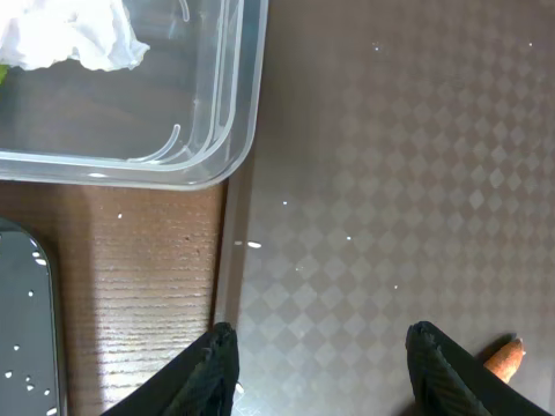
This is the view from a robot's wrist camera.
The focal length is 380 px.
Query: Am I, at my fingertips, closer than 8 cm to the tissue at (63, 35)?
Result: No
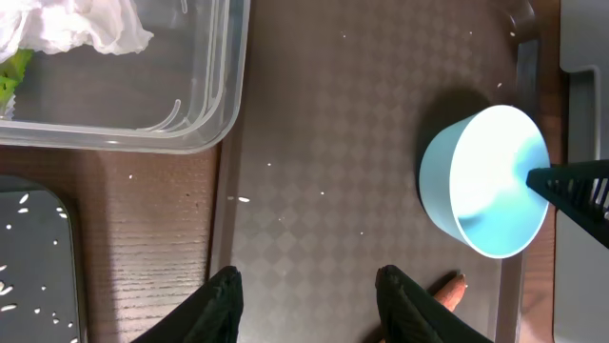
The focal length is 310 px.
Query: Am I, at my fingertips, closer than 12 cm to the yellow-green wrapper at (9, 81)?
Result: No
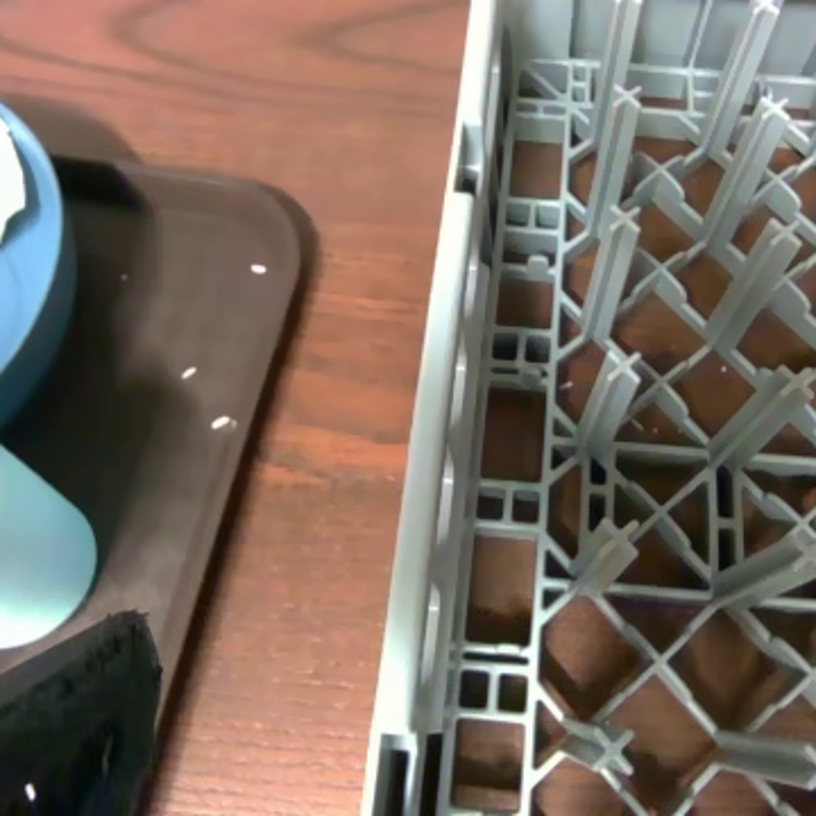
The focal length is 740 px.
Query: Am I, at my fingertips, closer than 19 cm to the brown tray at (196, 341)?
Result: No
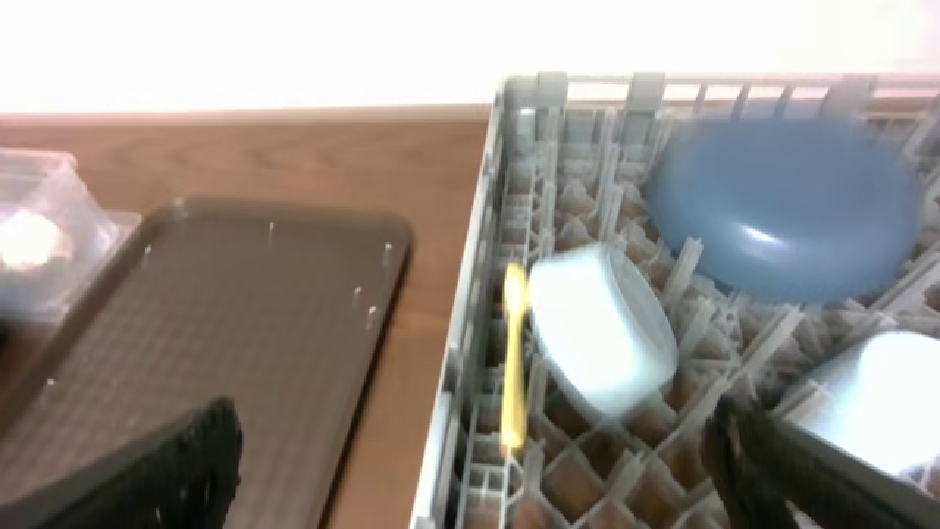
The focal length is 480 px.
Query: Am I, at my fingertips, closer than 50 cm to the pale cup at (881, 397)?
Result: Yes
